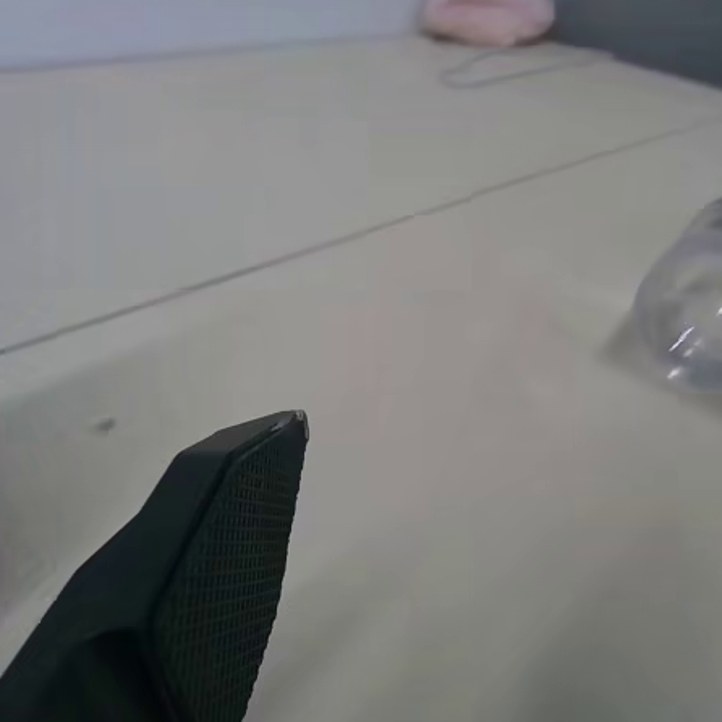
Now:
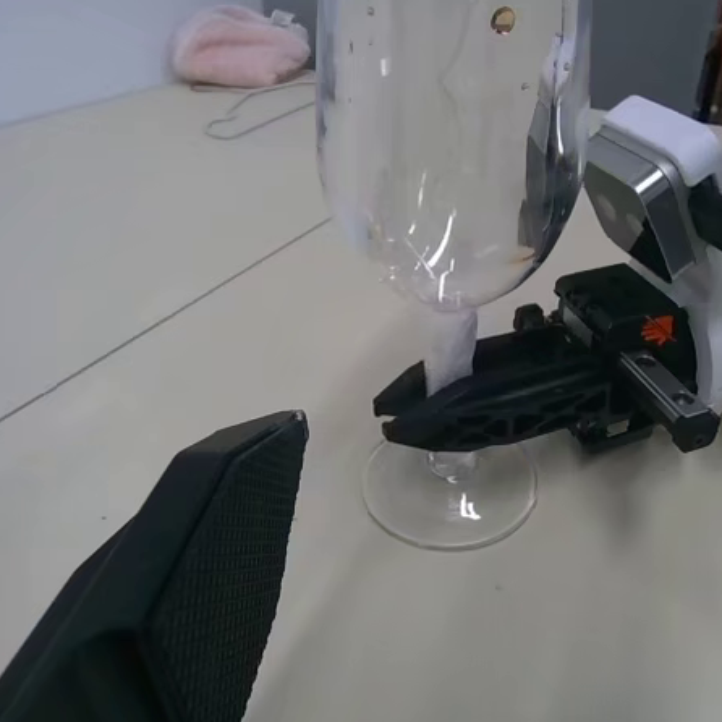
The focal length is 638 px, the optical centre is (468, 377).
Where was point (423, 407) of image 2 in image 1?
moved
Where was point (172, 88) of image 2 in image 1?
[415, 38]
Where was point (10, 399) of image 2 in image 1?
[234, 276]
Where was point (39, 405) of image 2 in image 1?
[256, 287]
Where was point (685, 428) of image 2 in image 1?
moved
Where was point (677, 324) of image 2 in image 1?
moved
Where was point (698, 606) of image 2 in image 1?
out of view
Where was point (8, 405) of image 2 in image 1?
[231, 281]
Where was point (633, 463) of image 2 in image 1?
out of view
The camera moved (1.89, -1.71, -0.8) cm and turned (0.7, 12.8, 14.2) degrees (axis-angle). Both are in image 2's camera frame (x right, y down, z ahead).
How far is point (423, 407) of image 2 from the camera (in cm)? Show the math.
In image 1: it moved, so can't triangulate
Estimated depth: about 21.4 cm
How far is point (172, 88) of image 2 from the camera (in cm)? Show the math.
In image 1: (415, 38)
Lens distortion: too large to triangulate
Estimated depth: about 74.9 cm
